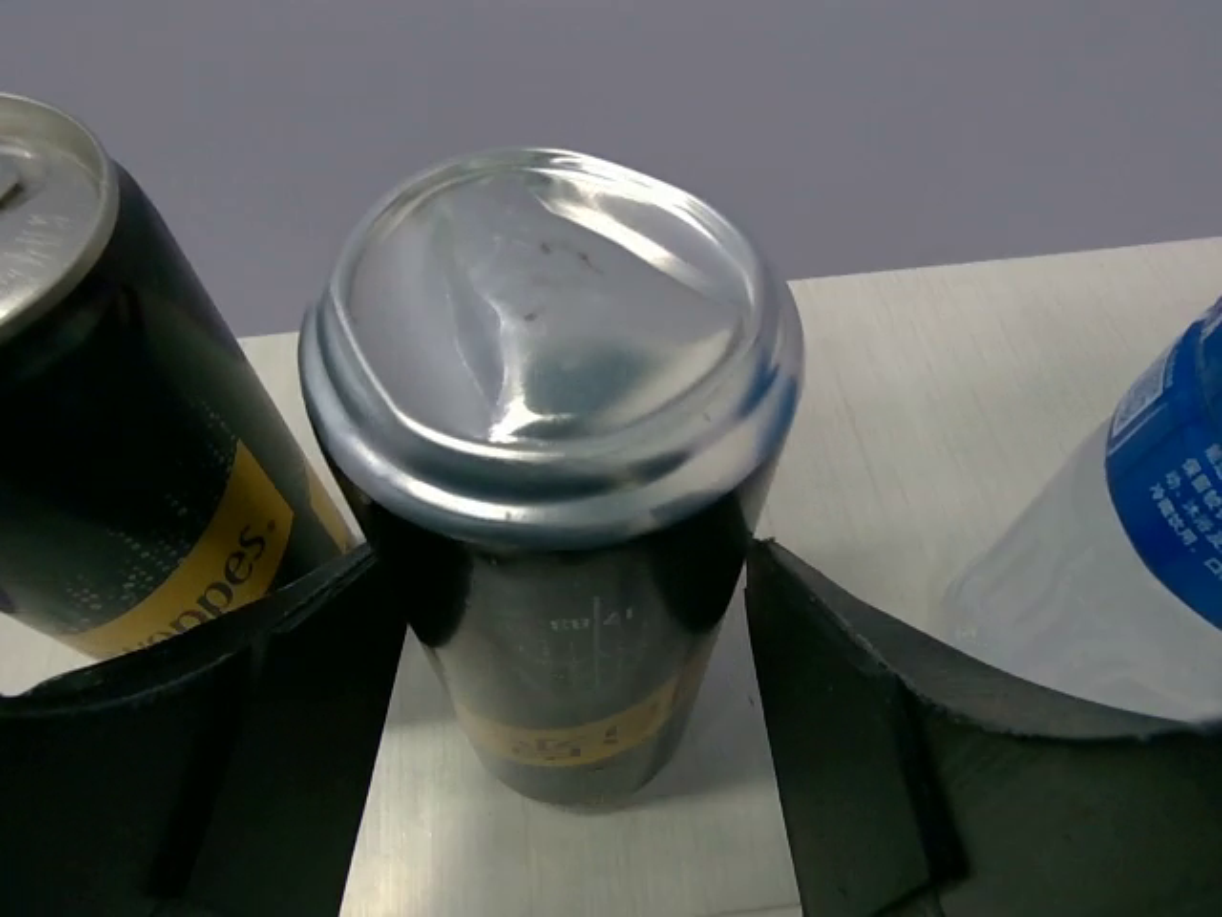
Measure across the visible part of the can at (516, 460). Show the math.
Physical span ≈ 6.8 cm
Edges: (304, 388), (749, 540)
Span in the image = √((749 − 304)² + (540 − 388)²) = 470 px
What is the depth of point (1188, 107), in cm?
37.9
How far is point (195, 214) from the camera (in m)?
0.351
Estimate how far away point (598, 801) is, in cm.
18.3
